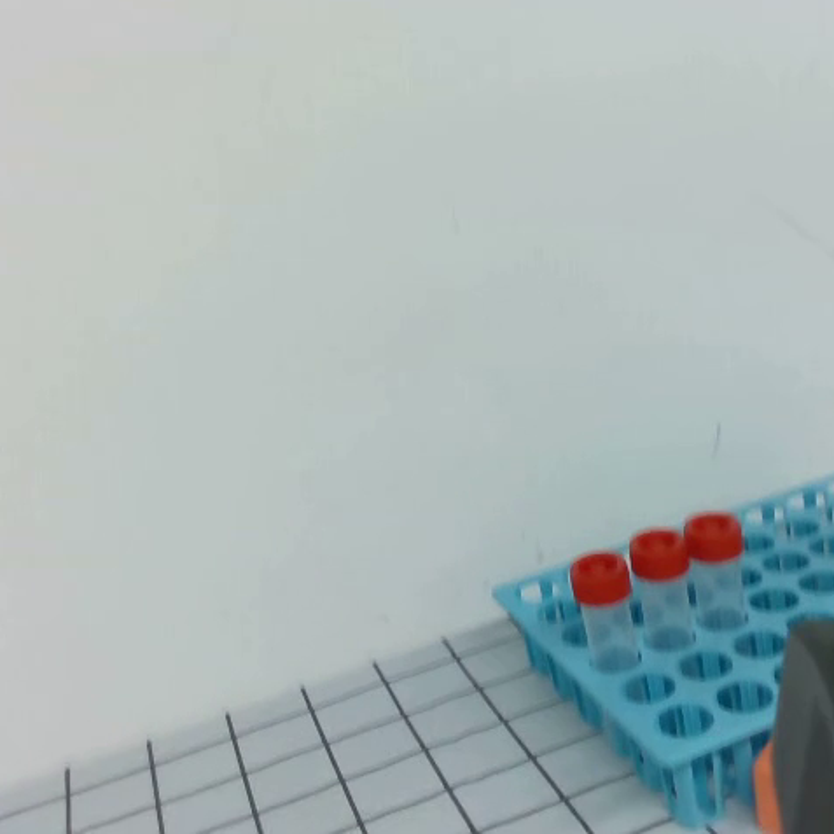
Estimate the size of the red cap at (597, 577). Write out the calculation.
True size ≈ 2.7 cm
Edges: (570, 577), (628, 577)
Size in pixels = 628 - 570 = 58 px
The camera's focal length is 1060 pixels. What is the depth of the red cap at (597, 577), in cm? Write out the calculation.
Distance = focal length * true size / size in pixels = 1060 * 2.7 / 58 = 49.3 cm
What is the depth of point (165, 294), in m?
0.560
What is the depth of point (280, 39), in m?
0.548
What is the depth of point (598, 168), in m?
0.630
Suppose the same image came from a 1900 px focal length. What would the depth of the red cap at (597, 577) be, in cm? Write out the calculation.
Distance = focal length * true size / size in pixels = 1900 * 2.7 / 58 = 88.4 cm
